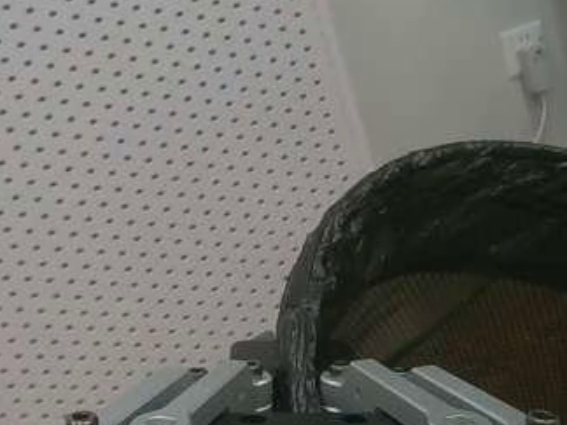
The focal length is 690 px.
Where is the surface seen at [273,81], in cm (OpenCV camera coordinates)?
(-0.9, -12.1, 63.3)

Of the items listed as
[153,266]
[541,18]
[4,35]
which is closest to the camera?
[4,35]

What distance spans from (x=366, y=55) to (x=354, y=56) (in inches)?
1.29

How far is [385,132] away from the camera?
4.087ft

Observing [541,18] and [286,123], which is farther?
[541,18]

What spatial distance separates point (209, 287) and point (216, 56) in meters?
0.215

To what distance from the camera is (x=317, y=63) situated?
25.25 inches

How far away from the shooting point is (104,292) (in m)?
0.626

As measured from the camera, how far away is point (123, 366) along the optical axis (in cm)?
64.5

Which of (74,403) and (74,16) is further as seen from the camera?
(74,403)

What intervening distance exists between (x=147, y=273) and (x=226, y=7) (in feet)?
0.827

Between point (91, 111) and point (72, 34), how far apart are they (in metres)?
0.067

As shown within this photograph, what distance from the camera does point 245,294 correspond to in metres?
0.664

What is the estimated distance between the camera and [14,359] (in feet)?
2.020

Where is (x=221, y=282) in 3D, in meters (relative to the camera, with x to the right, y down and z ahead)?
(-0.060, 0.066, 0.655)

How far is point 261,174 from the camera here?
25.45 inches

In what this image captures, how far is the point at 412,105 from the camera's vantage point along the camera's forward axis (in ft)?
4.094
